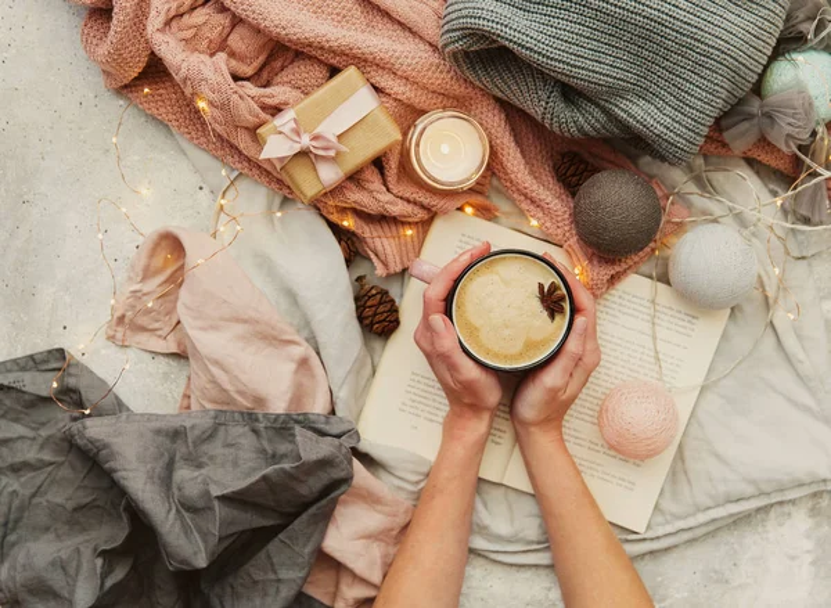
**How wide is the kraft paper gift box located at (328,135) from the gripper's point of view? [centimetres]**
about 8.6 cm

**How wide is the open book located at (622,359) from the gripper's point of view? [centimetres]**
about 24.4 cm

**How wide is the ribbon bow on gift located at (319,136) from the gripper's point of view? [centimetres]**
about 6.1 cm

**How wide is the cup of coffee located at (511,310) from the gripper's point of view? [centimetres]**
about 8.4 cm

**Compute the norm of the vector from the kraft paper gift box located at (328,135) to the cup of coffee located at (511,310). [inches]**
about 7.1 in

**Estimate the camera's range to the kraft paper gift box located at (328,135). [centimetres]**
about 82.8 cm

